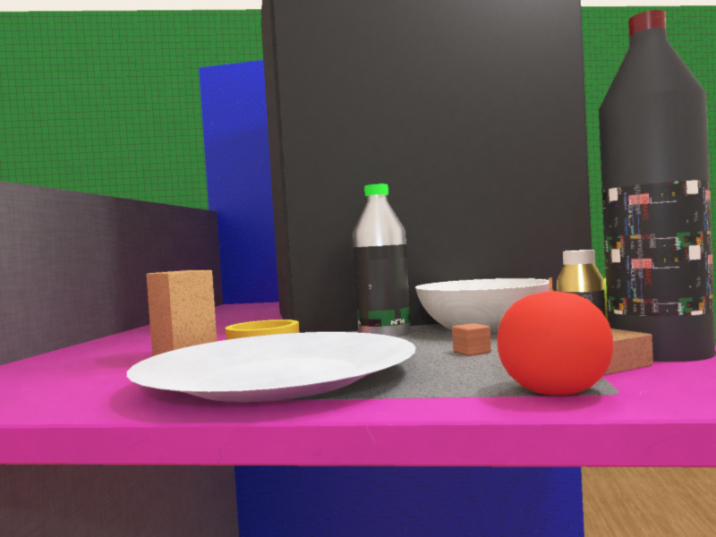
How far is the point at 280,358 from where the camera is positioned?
575 mm

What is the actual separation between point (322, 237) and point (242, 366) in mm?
257

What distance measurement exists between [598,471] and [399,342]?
2325 millimetres

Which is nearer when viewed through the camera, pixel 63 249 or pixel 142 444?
pixel 142 444

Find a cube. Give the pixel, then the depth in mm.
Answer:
(471, 339), 550 mm

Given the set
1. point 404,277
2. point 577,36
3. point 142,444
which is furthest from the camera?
point 577,36

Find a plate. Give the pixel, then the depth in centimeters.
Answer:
[271,365], 54.2 centimeters

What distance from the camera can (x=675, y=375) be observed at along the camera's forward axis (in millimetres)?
433

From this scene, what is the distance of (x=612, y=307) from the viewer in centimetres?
51.5

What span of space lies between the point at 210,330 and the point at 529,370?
0.37 metres

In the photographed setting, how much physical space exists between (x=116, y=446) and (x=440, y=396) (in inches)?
9.28

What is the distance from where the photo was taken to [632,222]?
48.8cm

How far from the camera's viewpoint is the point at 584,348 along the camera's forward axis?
1.195 feet

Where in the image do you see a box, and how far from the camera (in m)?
[181,310], 0.595 m

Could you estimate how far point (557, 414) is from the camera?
354 mm

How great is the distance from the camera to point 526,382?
1.266ft

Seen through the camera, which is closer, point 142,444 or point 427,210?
point 142,444

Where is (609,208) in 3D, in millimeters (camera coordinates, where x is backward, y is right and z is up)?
(-509, 233, 55)

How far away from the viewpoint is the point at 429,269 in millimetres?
782

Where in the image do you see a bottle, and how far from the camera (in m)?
(380, 268), 0.686 m

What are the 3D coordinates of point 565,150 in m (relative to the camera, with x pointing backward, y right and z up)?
(-0.817, 0.307, 0.174)
